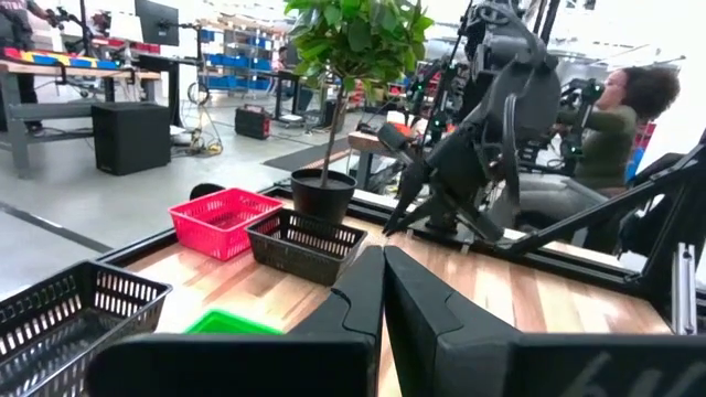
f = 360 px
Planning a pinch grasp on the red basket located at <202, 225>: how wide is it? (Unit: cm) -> Around 16.8 centimeters, I'd say.
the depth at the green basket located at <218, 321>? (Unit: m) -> Estimated at 0.326 meters.
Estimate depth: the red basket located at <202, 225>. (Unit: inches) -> Approximately 20.3 inches.
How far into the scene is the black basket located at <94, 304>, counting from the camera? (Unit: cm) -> 39.6 centimeters, roughly.
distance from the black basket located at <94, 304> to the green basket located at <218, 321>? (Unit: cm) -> That's roughly 18.2 centimeters.
